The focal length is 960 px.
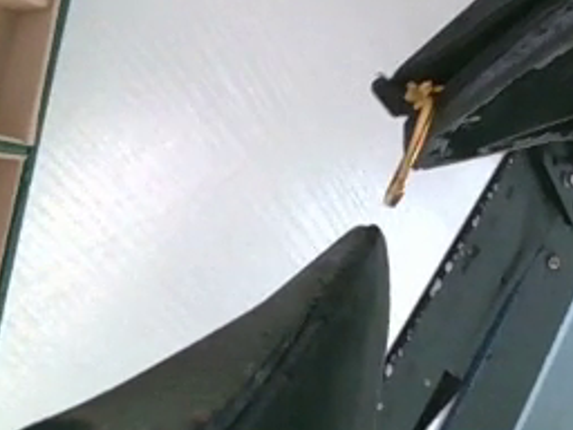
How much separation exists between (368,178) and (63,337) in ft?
0.542

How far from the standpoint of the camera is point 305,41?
0.434 m

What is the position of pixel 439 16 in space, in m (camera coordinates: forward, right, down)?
(0.503, 0.081, -0.105)

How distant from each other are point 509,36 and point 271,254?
276 millimetres

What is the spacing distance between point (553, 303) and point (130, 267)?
31.2 cm

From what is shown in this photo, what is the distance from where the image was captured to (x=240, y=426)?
8.0cm

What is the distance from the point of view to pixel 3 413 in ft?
1.157

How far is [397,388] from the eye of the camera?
49.4 centimetres

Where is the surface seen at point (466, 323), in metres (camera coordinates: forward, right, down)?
(0.531, 0.100, 0.060)

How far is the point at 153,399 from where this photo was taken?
0.292ft

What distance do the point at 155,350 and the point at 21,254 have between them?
6.7cm

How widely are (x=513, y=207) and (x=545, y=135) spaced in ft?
1.267

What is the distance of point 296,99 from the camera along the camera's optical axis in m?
0.434

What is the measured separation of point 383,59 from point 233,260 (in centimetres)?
12.8

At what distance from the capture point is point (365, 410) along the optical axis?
5.07 inches

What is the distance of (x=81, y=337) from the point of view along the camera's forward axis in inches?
14.54

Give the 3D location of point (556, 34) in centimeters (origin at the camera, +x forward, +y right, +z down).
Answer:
(15.5, 4.5, -3.0)

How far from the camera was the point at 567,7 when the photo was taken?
0.504 feet
